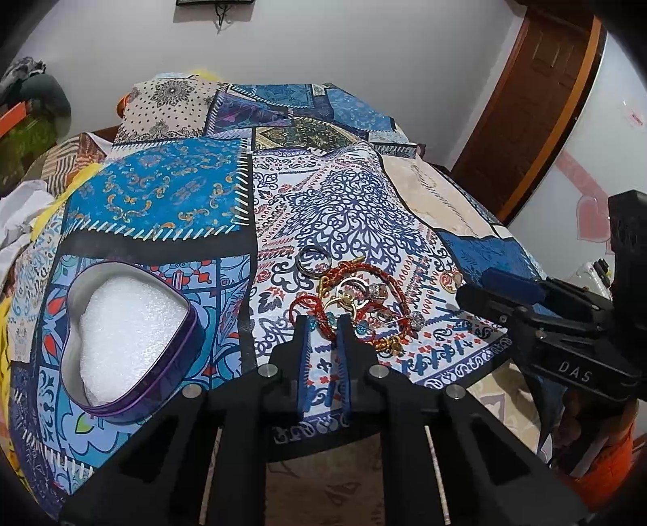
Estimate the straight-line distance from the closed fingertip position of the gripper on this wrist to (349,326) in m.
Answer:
0.02

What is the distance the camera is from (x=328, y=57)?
3.547ft

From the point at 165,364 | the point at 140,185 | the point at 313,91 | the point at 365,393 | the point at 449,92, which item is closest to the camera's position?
the point at 365,393

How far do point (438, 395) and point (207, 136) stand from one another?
0.46 metres

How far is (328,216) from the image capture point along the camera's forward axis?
0.604 ft

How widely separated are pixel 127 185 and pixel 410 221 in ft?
0.98

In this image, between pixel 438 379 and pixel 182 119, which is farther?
pixel 182 119

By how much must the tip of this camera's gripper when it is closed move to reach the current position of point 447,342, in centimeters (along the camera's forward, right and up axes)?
(0.2, 7.5, -1.5)

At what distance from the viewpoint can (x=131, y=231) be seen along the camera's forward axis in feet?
0.58

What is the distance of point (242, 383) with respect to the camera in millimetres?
71

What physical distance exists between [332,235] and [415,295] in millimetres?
71

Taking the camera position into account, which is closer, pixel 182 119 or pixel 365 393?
pixel 365 393

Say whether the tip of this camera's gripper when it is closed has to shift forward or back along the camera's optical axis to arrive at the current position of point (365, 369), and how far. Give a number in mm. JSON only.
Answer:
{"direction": "back", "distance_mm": 50}

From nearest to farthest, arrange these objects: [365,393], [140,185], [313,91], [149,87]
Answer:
1. [365,393]
2. [140,185]
3. [149,87]
4. [313,91]

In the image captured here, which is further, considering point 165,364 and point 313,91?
point 313,91

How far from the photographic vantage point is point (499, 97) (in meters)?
1.29

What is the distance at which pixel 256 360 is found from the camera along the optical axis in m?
0.11

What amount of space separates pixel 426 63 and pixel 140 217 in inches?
73.70

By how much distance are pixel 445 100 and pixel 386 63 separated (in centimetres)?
62.3

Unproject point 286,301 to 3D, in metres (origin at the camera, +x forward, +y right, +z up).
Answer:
(0.138, -0.021, -0.023)

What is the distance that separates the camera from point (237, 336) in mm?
121

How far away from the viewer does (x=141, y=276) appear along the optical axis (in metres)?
0.13

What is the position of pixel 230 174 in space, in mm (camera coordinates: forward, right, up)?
(248, -103, 94)

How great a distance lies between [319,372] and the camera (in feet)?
0.36

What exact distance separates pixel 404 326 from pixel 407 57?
1.77m

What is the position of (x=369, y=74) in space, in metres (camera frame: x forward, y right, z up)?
(1.225, 0.286, 1.173)

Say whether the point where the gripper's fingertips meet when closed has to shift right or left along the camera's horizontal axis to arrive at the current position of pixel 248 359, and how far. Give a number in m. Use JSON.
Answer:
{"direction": "left", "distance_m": 0.037}
